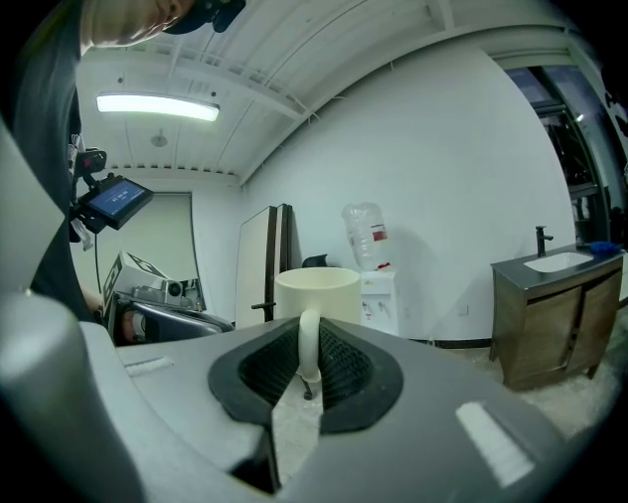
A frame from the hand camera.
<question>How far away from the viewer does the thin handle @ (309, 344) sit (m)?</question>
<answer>~0.099 m</answer>
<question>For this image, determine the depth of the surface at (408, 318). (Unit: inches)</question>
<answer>~43.5 in</answer>
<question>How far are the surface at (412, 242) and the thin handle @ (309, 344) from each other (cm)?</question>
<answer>~124.2 cm</answer>
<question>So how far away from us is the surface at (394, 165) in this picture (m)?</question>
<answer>~1.059 m</answer>
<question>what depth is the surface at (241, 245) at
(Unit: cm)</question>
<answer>~214.7 cm</answer>
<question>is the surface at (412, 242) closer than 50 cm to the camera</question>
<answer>no</answer>
